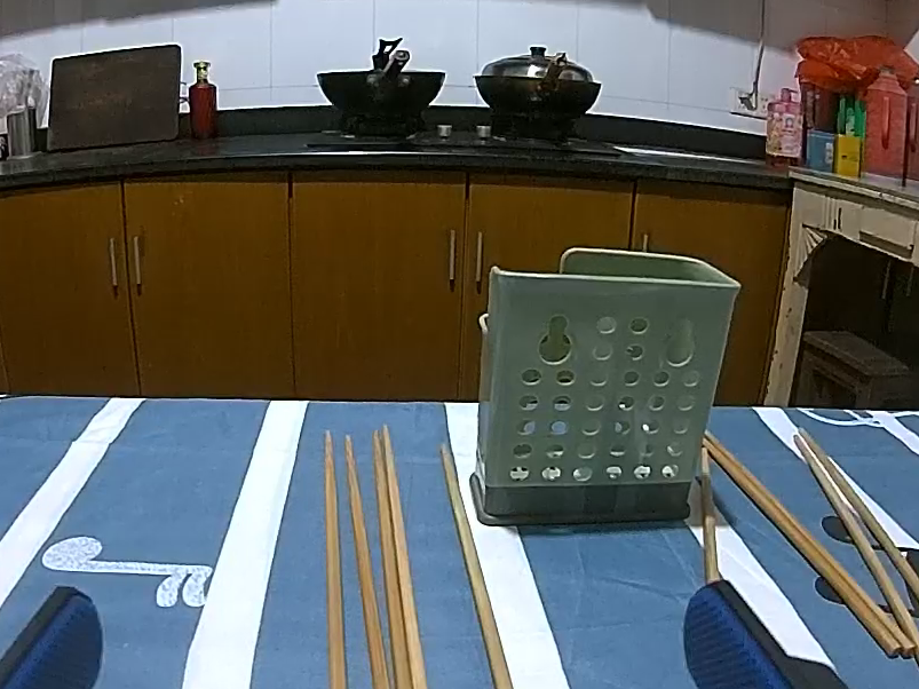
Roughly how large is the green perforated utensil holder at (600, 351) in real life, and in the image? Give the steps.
True size ≈ 15.9 cm
Edges: (596, 521), (614, 250)
Size in pixels = √((614 - 596)² + (521 - 250)²) = 272 px
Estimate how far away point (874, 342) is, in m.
1.389
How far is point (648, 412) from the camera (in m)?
0.369
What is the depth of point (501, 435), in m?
0.374
